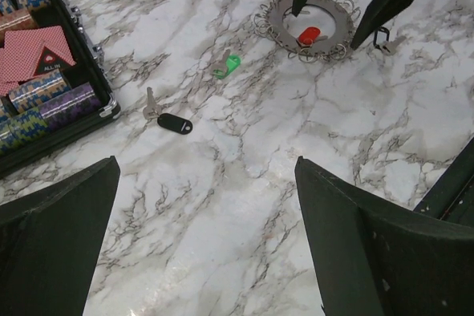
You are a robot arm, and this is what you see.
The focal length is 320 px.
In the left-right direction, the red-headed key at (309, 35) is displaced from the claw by 14 centimeters right.
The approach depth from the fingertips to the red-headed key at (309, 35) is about 34 centimeters.
